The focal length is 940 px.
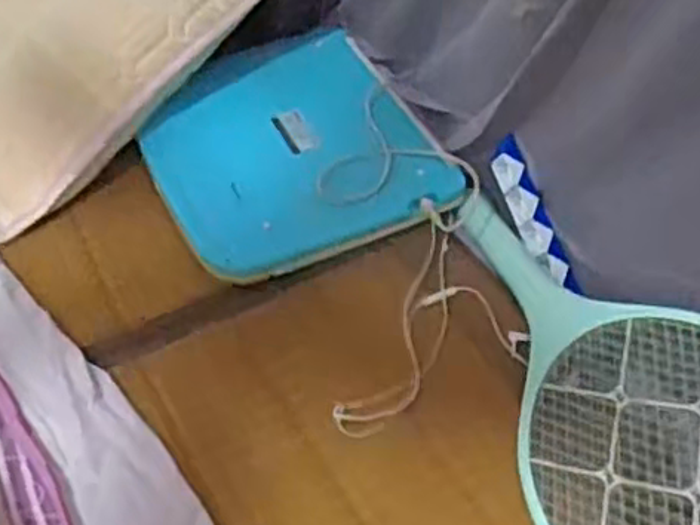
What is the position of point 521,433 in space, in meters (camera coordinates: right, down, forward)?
(0.130, 0.130, 0.718)

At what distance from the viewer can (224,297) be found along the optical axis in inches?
31.88

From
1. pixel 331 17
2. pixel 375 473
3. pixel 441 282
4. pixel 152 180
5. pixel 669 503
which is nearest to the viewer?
pixel 669 503

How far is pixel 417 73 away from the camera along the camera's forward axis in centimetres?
93.7

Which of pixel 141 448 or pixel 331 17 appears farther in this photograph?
pixel 331 17

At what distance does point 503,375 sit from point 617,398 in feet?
0.32

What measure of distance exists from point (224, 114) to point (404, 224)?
225mm

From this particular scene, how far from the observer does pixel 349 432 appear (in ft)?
2.38

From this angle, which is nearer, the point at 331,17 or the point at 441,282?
the point at 441,282

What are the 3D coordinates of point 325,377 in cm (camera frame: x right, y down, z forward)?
(-2.0, 9.3, 75.7)

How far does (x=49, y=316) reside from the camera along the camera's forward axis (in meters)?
0.79

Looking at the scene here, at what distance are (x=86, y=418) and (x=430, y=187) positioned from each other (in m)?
0.37

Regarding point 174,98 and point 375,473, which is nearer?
point 375,473

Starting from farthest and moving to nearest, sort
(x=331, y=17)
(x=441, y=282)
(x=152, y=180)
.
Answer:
(x=331, y=17) > (x=152, y=180) > (x=441, y=282)

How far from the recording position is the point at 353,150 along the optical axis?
0.91 m

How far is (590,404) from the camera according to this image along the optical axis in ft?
2.30

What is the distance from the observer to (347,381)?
756mm

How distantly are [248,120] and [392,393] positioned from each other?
0.34m

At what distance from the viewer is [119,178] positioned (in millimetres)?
910

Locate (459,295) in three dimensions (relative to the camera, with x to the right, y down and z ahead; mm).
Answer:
(94, 29, 815)

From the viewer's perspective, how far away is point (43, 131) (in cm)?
89.1

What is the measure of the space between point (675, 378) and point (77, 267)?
0.51 meters

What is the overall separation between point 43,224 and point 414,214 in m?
0.35
